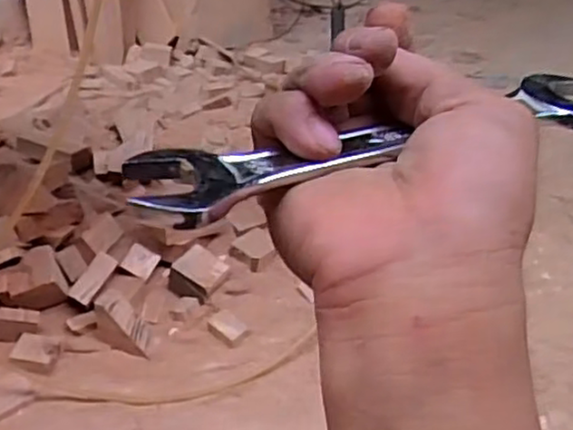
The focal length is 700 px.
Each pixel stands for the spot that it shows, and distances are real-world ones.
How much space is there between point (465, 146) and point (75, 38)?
2.138m

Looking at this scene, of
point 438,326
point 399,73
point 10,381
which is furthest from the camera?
point 10,381

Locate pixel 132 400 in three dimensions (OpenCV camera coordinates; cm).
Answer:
(-22.3, 26.9, 101.7)

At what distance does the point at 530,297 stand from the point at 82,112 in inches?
41.85

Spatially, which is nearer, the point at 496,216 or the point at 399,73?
the point at 496,216

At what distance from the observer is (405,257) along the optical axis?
8.25 inches

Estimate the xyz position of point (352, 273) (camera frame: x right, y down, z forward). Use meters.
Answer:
(0.020, 0.018, 0.211)

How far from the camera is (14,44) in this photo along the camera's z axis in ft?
6.980

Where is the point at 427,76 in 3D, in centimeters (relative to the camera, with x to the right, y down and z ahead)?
(5.2, -5.1, 25.7)

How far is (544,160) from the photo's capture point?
1.438m

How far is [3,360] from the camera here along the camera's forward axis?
1.056 metres

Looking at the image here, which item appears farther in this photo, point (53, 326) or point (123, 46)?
point (123, 46)

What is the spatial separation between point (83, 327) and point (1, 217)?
22.9 cm

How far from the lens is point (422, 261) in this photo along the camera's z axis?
209mm

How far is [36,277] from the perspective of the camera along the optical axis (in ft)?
3.688

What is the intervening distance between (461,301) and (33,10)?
85.28 inches

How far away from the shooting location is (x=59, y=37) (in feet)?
7.064

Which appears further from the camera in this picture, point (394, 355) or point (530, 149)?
point (530, 149)

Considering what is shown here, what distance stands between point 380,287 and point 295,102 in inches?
2.89

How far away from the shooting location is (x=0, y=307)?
1100 millimetres

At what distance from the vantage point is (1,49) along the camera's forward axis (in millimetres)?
2126

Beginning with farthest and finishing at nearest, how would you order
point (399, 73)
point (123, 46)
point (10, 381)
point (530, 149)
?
point (123, 46) > point (10, 381) > point (399, 73) > point (530, 149)

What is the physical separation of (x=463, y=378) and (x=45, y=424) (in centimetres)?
90.9
